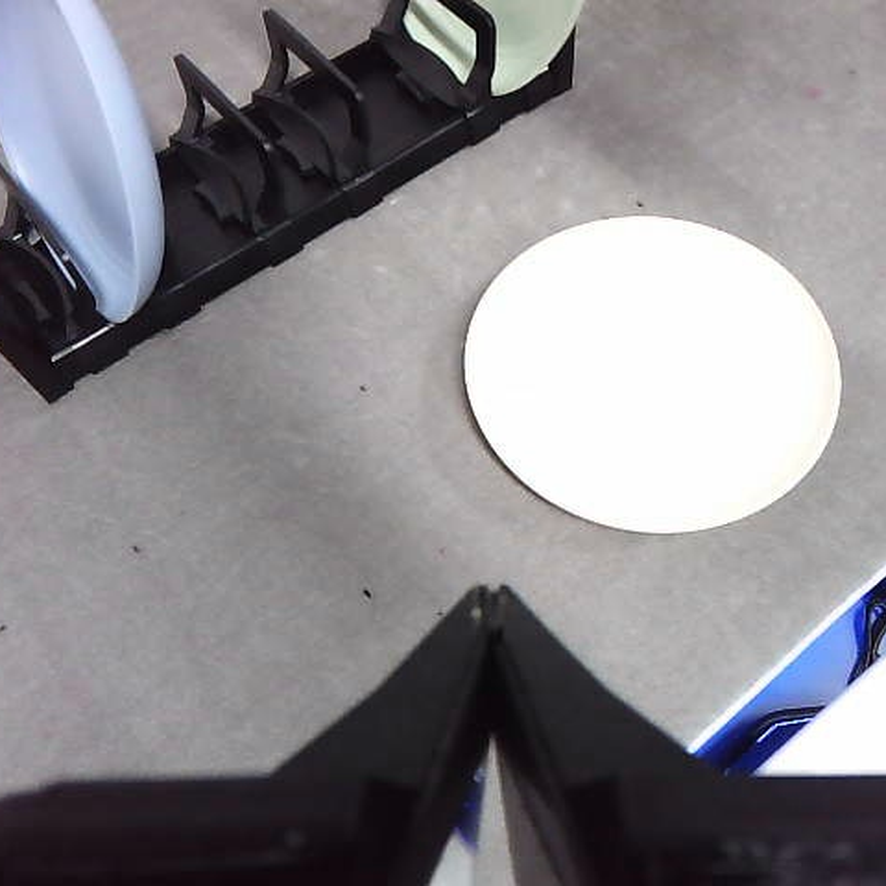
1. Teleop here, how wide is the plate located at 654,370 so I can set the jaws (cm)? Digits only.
20.7
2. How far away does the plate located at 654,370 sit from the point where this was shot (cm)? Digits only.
47.6
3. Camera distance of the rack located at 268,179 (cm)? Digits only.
49.4
